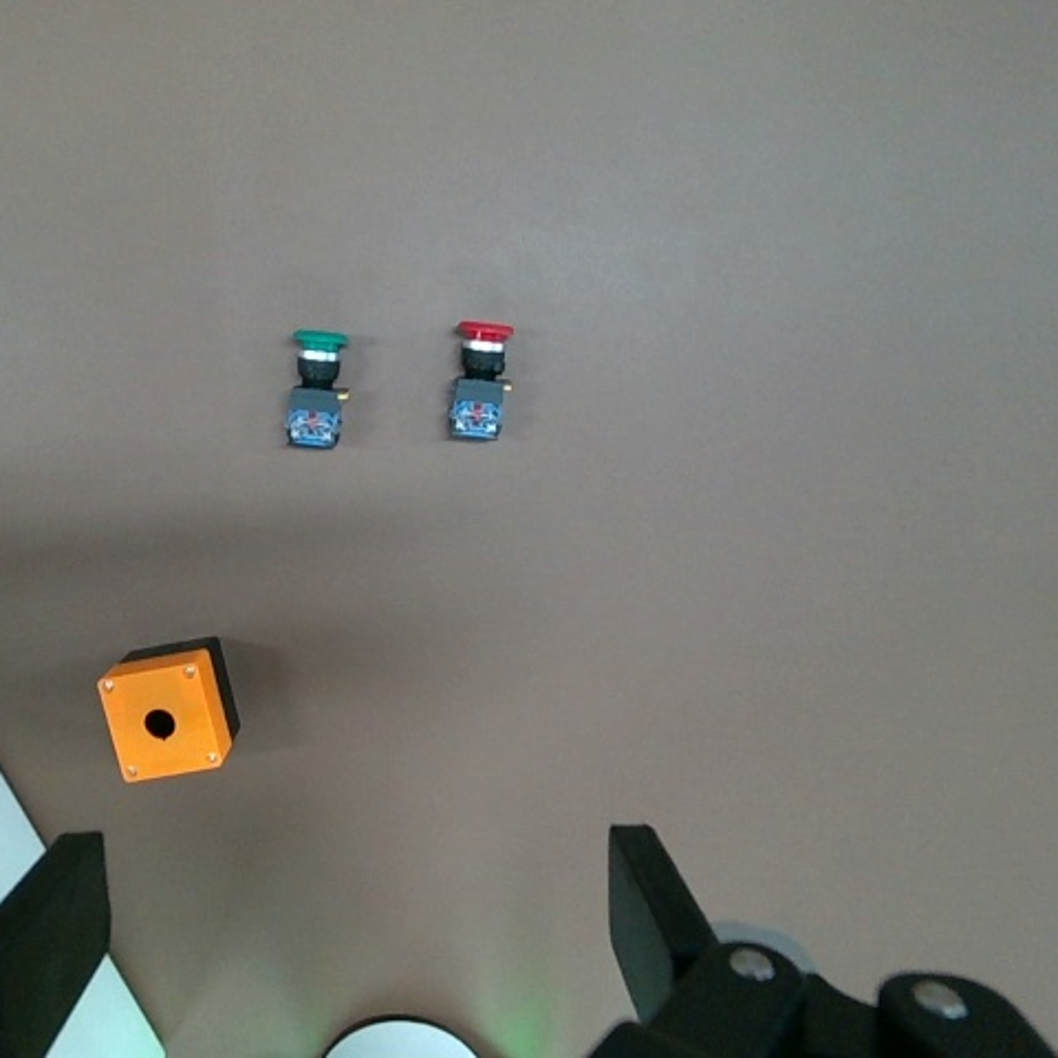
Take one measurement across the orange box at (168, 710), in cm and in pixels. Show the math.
True size: about 8.6 cm
Edges: (109, 726), (231, 695)
Size in the image = sqrt((231 - 109)^2 + (726 - 695)^2) = 126 px
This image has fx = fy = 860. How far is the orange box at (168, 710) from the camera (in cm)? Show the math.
Depth = focal length * true size / size in the image = 860 * 8.6 / 126 = 58.7 cm
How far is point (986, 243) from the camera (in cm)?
57.7
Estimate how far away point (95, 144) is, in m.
0.576
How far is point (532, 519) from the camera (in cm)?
62.0
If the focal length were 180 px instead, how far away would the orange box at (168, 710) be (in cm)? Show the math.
Depth = focal length * true size / size in the image = 180 * 8.6 / 126 = 12.3 cm
